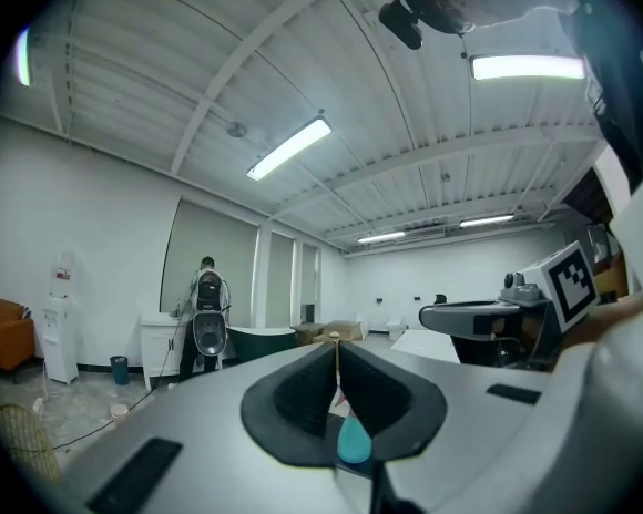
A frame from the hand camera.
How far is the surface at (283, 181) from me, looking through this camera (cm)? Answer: 244.5
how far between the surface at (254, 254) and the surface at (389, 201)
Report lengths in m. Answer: 2.760
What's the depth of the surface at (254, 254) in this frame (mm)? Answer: 3148
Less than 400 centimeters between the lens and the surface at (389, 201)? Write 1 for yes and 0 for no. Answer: 1
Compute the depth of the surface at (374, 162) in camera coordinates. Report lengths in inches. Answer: 77.3
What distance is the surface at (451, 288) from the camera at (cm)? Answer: 353.1
